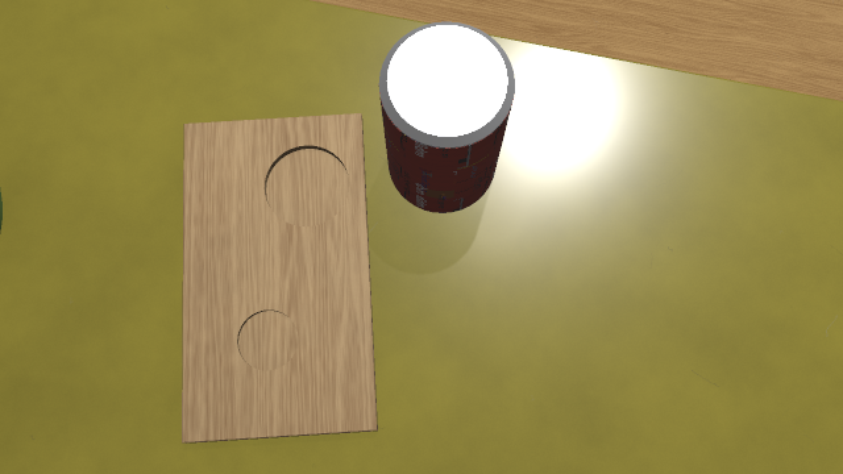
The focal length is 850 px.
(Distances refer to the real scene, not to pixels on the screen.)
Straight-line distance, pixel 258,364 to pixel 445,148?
17.8 cm

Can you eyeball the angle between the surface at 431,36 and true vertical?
89°

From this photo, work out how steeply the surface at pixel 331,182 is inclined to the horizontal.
0°

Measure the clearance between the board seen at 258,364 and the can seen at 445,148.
1.5 cm

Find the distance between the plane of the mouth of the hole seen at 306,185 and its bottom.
0.6 cm

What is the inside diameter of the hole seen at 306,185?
5.1 cm

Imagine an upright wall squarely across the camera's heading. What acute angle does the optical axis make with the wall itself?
14°

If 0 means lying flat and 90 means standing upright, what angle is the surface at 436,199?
90°

